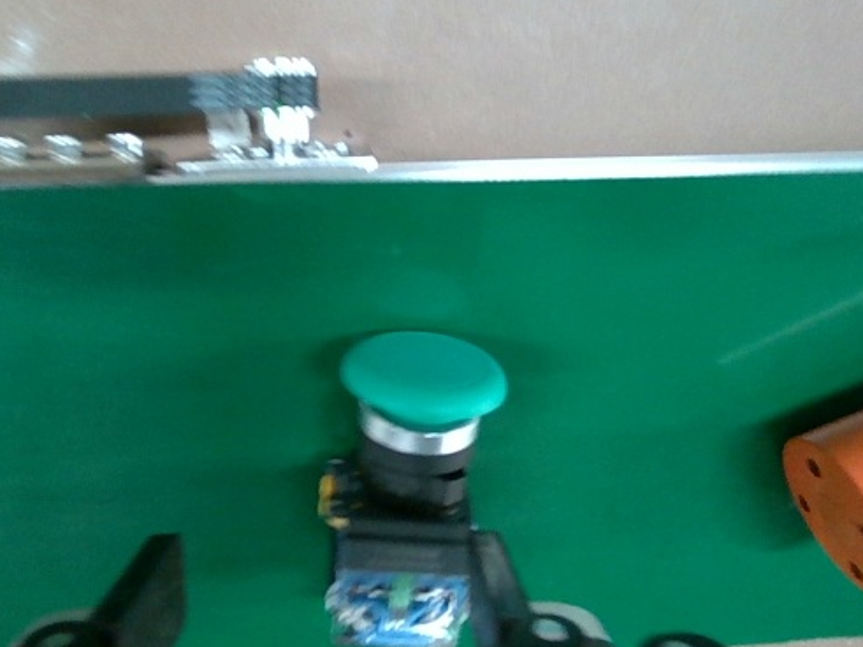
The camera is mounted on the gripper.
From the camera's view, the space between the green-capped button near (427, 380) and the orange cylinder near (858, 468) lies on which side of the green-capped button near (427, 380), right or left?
right
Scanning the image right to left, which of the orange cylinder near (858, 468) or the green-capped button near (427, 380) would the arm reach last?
the green-capped button
